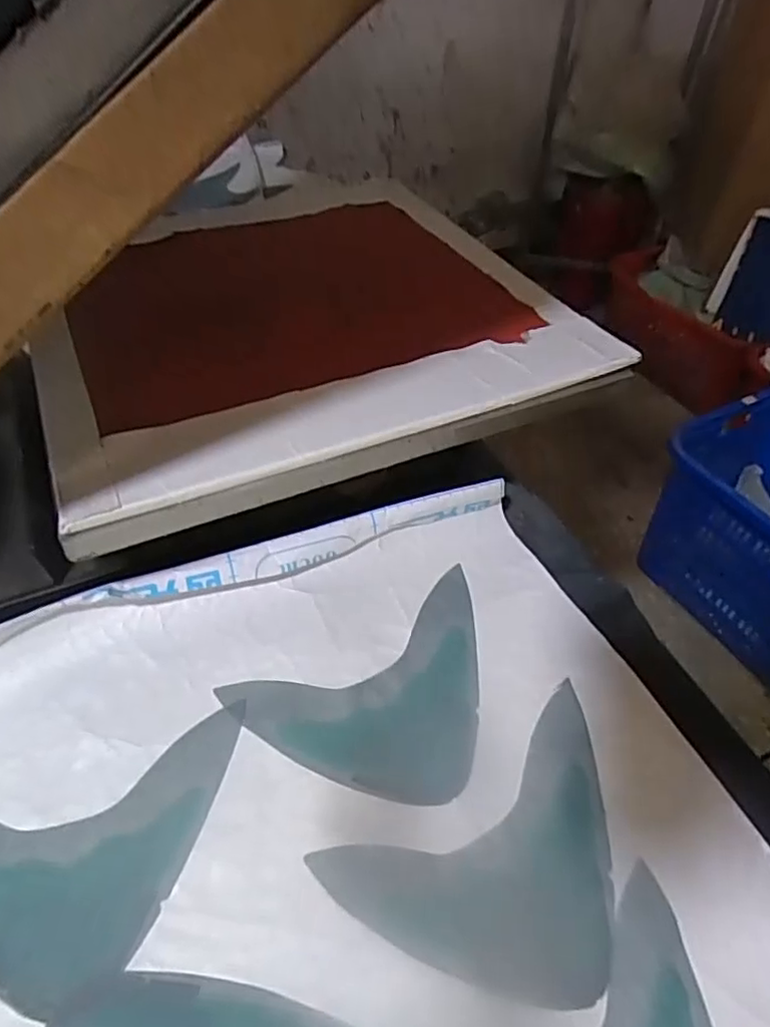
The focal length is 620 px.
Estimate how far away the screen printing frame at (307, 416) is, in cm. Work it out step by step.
Opposite edges: (61, 535), (637, 355)
Actual span ≈ 47.7 cm
Span in the image = √((637 − 61)² + (535 − 355)²) = 603 px
Depth = focal length × actual span / span in the image = 620 × 47.7 / 603 = 49.0 cm
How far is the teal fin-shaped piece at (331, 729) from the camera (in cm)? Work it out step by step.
Opposite edges: (217, 700), (464, 573)
Actual span ≈ 16.7 cm
Span in the image = √((464 − 217)² + (700 − 573)²) = 278 px
Depth = focal length × actual span / span in the image = 620 × 16.7 / 278 = 37.2 cm
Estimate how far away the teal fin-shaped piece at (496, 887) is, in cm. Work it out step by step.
Opposite edges: (313, 875), (577, 696)
Actual span ≈ 16.4 cm
Span in the image = √((577 − 313)² + (875 − 696)²) = 319 px
Depth = focal length × actual span / span in the image = 620 × 16.4 / 319 = 31.9 cm
